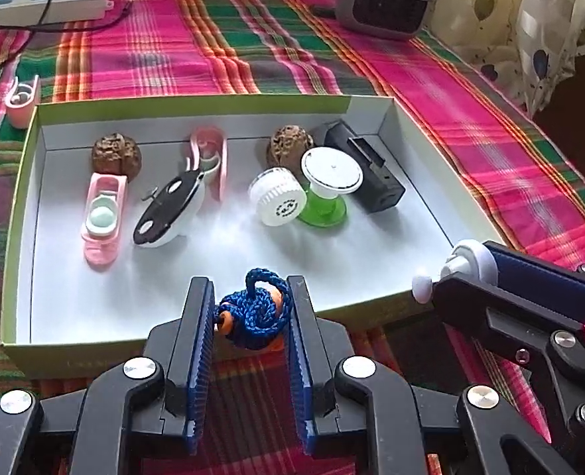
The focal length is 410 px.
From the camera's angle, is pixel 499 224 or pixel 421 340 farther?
pixel 499 224

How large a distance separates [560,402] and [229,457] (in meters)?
0.120

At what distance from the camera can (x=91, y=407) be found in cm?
6.7

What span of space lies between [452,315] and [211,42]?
32.6cm

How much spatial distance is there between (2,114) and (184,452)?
267 mm

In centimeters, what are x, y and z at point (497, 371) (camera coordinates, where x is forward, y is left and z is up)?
(19.7, -11.3, -7.6)

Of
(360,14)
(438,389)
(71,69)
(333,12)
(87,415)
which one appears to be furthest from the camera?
(333,12)

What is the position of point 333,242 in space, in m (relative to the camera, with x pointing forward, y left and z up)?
(0.225, -0.023, -0.003)

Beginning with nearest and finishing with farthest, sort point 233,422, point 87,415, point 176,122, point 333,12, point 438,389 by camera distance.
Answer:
point 87,415 → point 233,422 → point 438,389 → point 176,122 → point 333,12

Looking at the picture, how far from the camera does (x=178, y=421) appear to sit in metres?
0.071

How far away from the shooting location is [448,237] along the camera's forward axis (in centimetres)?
24.9

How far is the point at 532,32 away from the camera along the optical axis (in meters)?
0.509

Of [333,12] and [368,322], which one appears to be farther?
[333,12]

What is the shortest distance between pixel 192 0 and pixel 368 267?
0.378m

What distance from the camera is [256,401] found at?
0.163m

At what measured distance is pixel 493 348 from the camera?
0.114 m

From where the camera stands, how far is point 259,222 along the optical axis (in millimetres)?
221

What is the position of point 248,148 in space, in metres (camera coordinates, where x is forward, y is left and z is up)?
(0.254, 0.028, 0.057)

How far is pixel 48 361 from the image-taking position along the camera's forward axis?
126mm

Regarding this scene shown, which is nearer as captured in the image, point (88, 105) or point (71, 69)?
point (88, 105)

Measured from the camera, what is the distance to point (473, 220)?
226mm

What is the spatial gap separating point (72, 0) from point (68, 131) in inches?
8.41

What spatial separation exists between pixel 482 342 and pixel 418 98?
0.983ft
